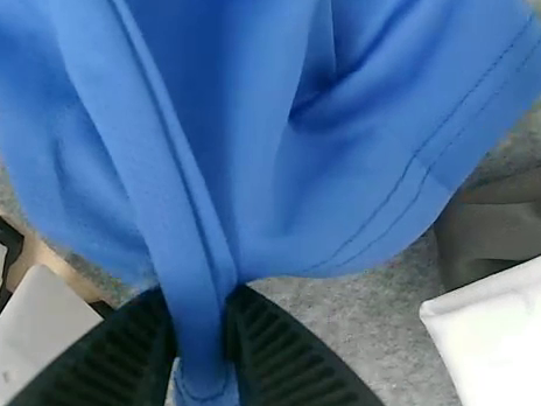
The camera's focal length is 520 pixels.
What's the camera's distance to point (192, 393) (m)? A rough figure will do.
It's roughly 0.13 meters from the lens.

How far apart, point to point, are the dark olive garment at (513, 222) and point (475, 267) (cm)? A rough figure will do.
I'd say 2 centimeters.

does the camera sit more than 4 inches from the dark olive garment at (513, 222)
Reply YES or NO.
YES.

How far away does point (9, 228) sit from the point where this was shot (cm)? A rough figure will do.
About 20 centimeters from the camera.

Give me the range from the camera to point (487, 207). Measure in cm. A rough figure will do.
Depth: 20 centimeters.

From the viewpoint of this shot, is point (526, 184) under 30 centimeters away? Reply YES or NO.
YES.

